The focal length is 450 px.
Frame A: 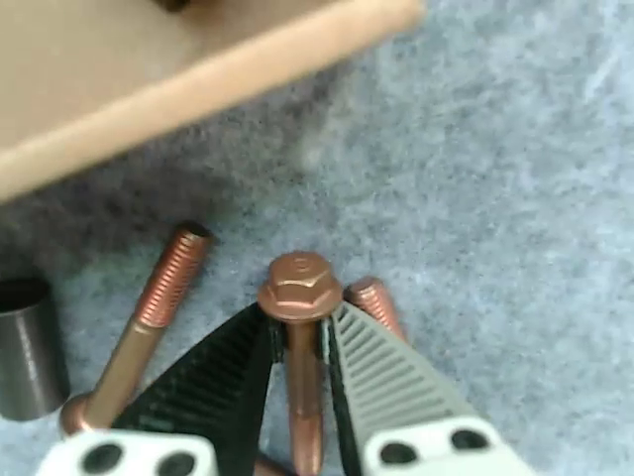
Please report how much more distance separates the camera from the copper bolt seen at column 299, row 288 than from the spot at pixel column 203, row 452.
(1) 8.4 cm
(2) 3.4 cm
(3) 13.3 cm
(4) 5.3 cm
(2) 3.4 cm
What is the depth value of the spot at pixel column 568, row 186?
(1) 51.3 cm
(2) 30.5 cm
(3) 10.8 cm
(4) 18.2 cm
(3) 10.8 cm
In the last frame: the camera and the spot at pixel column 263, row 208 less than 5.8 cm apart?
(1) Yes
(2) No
(2) No
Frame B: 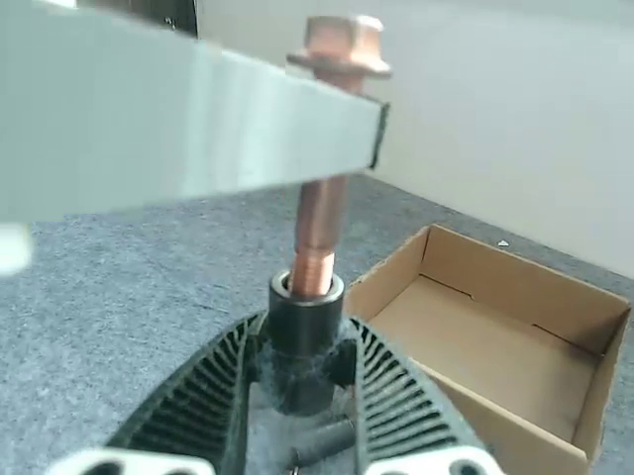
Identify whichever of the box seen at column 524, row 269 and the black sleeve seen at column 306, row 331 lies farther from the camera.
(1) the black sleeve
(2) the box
(2) the box
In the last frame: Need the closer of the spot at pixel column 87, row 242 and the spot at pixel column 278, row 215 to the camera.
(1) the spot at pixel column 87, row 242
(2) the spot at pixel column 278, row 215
(1) the spot at pixel column 87, row 242
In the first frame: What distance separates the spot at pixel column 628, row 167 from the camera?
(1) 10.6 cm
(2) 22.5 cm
(1) 10.6 cm
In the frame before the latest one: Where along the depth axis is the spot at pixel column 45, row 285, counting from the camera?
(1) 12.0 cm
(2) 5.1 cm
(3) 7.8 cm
(1) 12.0 cm
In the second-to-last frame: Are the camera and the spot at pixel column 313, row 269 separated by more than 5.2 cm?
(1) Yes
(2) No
(1) Yes
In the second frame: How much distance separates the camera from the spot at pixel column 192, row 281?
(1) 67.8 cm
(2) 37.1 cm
(2) 37.1 cm
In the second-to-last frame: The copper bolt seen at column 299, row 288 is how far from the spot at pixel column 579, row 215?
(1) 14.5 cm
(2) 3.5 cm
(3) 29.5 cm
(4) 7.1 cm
(4) 7.1 cm
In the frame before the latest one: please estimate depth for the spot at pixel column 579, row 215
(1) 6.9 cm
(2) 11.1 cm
(2) 11.1 cm
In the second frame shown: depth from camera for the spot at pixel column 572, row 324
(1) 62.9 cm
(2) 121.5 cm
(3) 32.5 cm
(3) 32.5 cm
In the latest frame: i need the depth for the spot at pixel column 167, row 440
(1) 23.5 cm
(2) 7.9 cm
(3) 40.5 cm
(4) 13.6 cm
(2) 7.9 cm
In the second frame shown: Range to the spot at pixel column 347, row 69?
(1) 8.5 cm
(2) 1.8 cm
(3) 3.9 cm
(1) 8.5 cm
